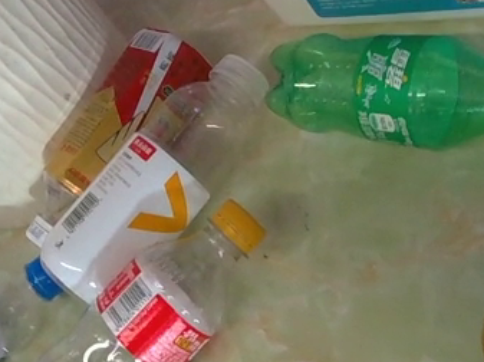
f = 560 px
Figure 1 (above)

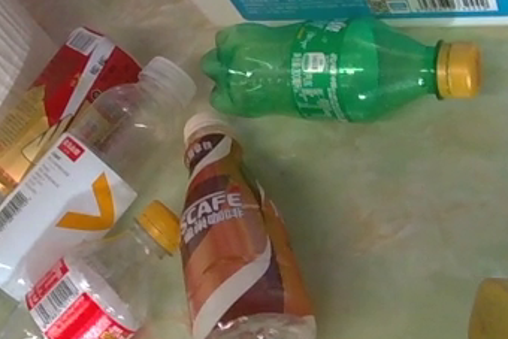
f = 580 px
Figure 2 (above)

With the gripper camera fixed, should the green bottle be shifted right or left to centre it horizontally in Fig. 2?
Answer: Left.
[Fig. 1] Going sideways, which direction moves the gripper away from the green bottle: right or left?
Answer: Left.
